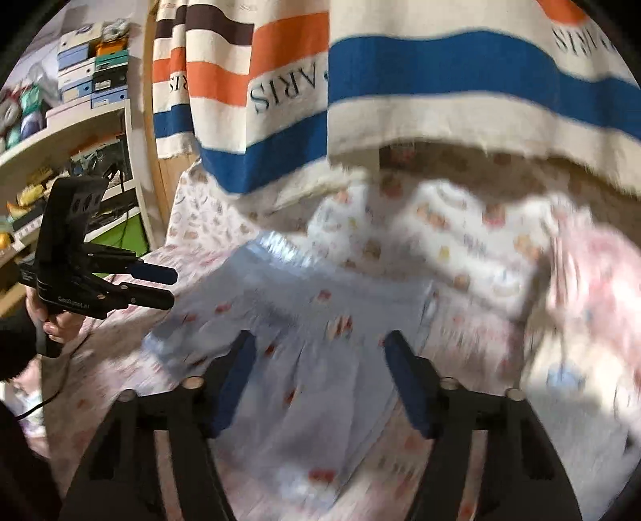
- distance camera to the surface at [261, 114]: 9.6in.
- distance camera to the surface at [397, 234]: 11.9in.
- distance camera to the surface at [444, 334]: 9.9in.
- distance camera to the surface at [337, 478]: 5.0in.
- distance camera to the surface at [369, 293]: 12.5in.
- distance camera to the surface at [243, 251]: 14.3in.
